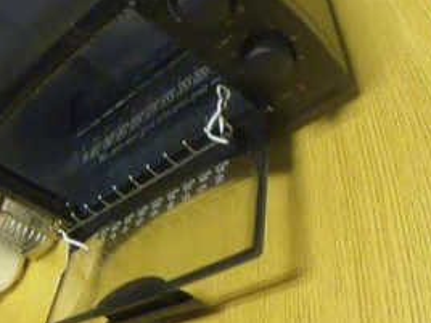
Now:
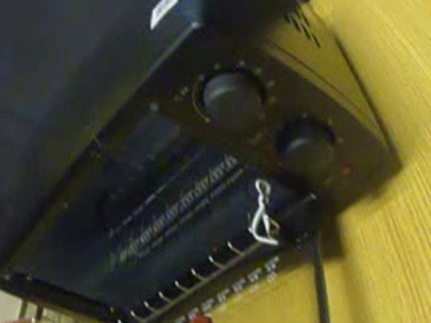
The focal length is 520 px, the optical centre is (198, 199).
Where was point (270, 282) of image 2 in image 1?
[219, 187]
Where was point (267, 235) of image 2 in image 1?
[220, 135]
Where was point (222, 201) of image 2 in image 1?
[188, 112]
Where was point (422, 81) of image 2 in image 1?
[392, 21]
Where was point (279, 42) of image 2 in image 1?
out of view
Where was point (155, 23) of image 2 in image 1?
out of view
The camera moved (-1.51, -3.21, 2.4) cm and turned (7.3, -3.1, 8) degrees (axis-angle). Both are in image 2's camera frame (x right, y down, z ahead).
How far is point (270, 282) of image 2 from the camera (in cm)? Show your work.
Same point in image 1: (219, 187)
Lens distortion: too large to triangulate
Depth by eye ≈ 35.6 cm
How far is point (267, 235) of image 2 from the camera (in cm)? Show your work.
Same point in image 1: (220, 135)
Lens distortion: too large to triangulate
Depth by eye ≈ 35.1 cm
